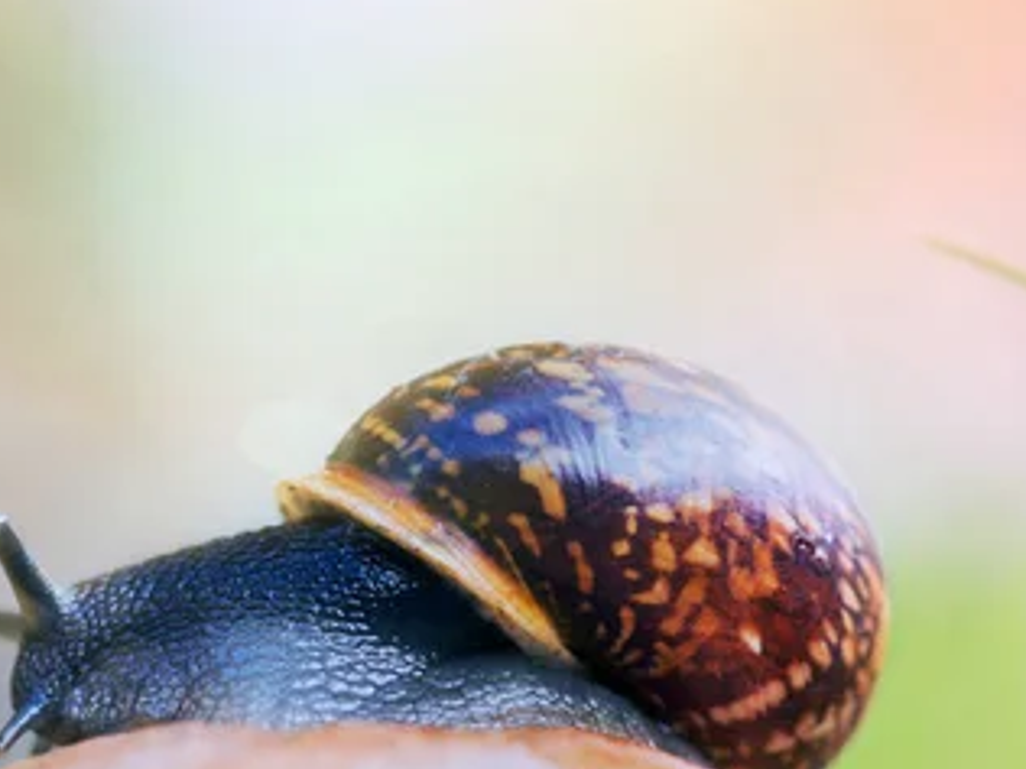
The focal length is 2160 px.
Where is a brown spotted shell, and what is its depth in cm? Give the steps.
Position in the image: (638, 540)
Endpoints: (378, 403), (878, 670)
Size in the image = √((878 - 378)² + (670 - 403)²) = 567 px
Real size ≈ 1.9 cm
Depth = focal length · real size / size in the image = 2160 · 1.9 / 567 = 7.2 cm
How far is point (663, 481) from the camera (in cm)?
7.1
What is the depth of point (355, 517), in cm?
7.6
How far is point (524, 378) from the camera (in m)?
0.074
